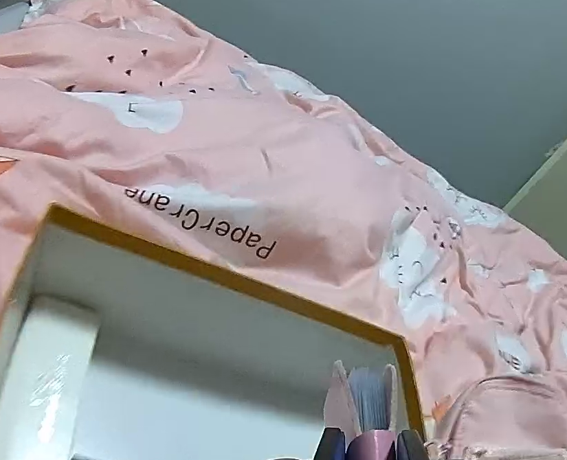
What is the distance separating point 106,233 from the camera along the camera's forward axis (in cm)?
31.3

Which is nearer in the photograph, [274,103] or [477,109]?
[274,103]

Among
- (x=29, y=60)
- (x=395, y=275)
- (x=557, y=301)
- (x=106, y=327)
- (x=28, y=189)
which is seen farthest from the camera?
(x=557, y=301)

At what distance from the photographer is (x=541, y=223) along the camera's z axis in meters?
2.161

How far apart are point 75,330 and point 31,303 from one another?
0.128 ft

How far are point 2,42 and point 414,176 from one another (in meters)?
0.813

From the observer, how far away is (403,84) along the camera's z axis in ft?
6.549

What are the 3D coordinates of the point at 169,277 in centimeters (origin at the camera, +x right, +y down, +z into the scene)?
(-7.7, 2.9, 33.8)

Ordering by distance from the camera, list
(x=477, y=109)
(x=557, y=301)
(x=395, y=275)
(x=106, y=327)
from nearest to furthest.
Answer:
(x=106, y=327)
(x=395, y=275)
(x=557, y=301)
(x=477, y=109)

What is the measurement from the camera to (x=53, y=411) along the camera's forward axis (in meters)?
0.292

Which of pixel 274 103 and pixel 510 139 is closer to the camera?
pixel 274 103

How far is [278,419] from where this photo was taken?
41.2cm

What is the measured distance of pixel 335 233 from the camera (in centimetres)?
56.2

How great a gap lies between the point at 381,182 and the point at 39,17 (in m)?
0.539

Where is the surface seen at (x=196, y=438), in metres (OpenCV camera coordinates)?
(-0.070, 0.153, 0.362)

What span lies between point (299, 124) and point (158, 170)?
213mm

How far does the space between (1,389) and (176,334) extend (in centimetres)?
13.9

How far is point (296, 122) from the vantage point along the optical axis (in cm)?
66.1

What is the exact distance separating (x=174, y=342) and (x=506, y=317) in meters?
0.633

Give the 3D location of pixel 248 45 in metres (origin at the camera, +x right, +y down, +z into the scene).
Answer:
(-0.156, -0.720, 1.917)

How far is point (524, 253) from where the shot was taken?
3.653 ft

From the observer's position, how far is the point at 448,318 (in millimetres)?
673
